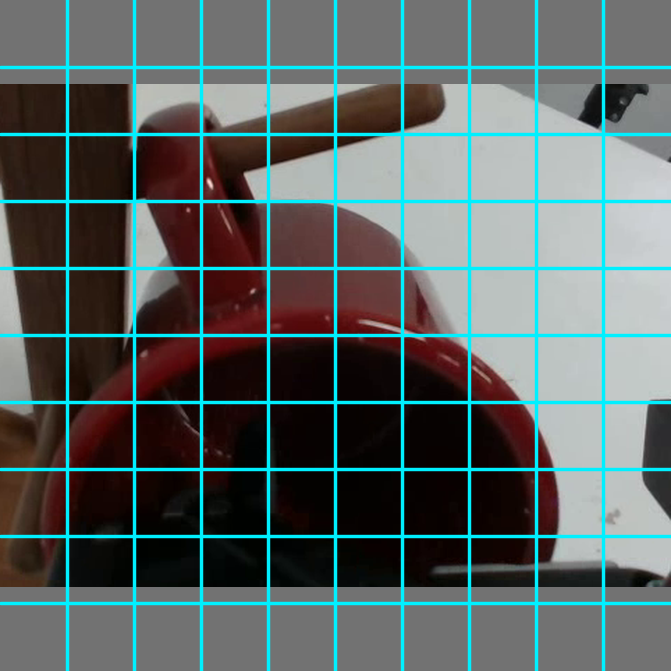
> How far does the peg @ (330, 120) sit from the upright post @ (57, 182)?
About 5.0 cm, straight-line.
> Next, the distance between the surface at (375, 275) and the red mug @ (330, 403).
Best guess: 8.6 cm.
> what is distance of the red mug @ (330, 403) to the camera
About 24.9 cm.
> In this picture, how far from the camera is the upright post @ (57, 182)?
Around 14.8 cm.
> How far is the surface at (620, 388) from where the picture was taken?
It's roughly 50.4 cm from the lens.
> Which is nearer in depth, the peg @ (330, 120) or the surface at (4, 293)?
I'd say the peg @ (330, 120).
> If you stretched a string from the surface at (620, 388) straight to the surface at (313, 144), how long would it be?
I'd say 39.5 cm.
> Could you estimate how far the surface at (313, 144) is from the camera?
The depth is 15.4 cm.
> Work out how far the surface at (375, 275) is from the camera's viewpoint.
It's 17.0 cm away.
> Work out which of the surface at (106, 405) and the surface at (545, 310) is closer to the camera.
The surface at (106, 405) is nearer the lens.
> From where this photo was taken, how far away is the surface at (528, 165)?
58.3 cm from the camera.
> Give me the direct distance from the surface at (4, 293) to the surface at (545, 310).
Close to 31.4 cm.
